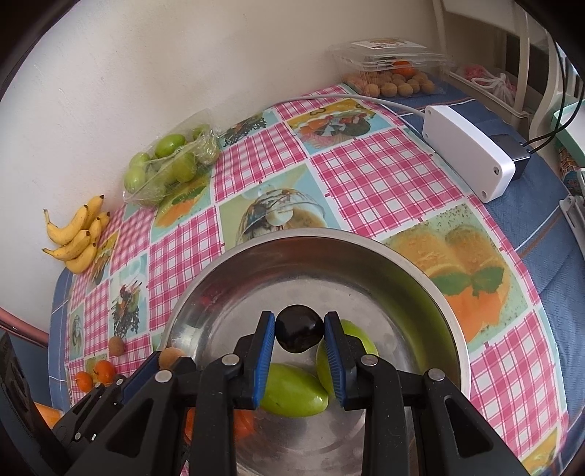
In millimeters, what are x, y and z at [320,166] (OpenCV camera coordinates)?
(26, -102, 234)

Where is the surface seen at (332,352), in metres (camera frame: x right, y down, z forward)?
(0.015, 0.040, 0.089)

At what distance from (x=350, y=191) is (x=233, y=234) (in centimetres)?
12.8

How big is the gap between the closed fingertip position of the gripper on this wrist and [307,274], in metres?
0.058

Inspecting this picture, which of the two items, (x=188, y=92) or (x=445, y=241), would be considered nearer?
(x=445, y=241)

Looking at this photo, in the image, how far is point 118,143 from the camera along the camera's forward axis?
297 millimetres

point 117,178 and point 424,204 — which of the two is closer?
point 424,204

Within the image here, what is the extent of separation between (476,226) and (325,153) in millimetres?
180

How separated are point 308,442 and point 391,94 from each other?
0.437 meters

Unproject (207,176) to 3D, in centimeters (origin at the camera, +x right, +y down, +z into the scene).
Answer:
(-13.2, -12.1, 30.2)

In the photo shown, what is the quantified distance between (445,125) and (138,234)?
44.8 cm

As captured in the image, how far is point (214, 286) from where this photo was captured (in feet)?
0.599

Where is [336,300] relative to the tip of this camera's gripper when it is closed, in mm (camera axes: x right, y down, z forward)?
(30, -4, 40)

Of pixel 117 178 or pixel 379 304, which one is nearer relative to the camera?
pixel 379 304

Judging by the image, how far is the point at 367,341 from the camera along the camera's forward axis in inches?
4.88

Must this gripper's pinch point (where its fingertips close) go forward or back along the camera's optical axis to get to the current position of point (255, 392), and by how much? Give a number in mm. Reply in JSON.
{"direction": "back", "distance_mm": 64}

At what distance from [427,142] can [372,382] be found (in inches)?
10.26

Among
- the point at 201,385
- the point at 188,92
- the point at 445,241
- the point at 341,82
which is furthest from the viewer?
the point at 341,82

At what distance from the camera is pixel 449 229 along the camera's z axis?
6.37 inches

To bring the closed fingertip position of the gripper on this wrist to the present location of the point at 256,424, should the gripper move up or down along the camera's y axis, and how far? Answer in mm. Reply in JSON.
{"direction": "down", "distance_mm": 99}

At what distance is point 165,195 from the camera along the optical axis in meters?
0.304

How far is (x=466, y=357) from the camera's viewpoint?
95 millimetres

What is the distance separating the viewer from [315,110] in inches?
11.71

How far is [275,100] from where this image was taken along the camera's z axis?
33.9cm

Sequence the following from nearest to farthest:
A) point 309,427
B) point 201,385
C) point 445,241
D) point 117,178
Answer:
point 201,385 → point 309,427 → point 445,241 → point 117,178

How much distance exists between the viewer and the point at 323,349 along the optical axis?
0.129m

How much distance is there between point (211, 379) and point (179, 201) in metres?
0.302
